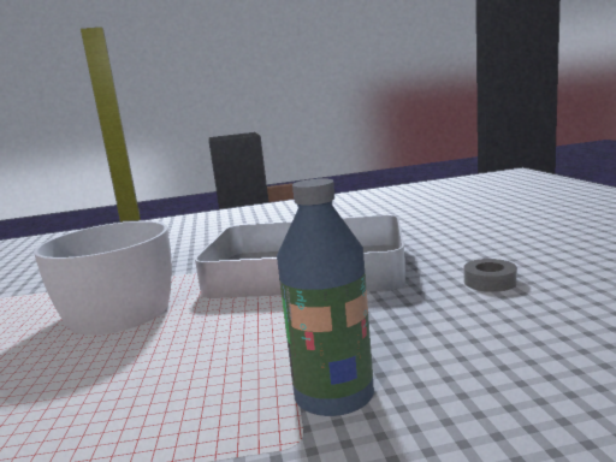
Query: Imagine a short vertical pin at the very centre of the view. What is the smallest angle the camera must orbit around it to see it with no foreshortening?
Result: approx. 15 deg
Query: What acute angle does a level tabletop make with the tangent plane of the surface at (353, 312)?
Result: approx. 90 deg
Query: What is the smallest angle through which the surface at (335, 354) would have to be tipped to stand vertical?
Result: approx. 0 deg
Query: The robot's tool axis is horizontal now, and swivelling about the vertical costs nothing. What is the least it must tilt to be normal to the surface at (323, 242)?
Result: approx. 30 deg
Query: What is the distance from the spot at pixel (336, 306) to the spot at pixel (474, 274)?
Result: approx. 27.5 cm
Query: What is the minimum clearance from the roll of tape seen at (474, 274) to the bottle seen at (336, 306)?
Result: approx. 21.3 cm
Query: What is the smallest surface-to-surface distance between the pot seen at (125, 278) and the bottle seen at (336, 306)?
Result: approx. 22.2 cm
